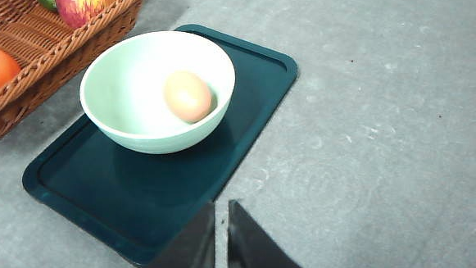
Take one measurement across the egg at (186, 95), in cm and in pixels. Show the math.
Real span ≈ 4.2 cm
Opposite edges: (171, 111), (202, 80)
Apparent span = √((202 − 171)² + (111 − 80)²) = 44 px
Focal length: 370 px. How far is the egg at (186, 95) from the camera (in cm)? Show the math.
Depth = focal length × real span / apparent span = 370 × 4.2 / 44 = 35.3 cm
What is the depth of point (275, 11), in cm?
48.4
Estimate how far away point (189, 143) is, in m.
0.31
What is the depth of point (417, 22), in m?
0.46
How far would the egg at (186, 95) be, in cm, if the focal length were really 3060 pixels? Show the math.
Depth = focal length × real span / apparent span = 3060 × 4.2 / 44 = 292.1 cm
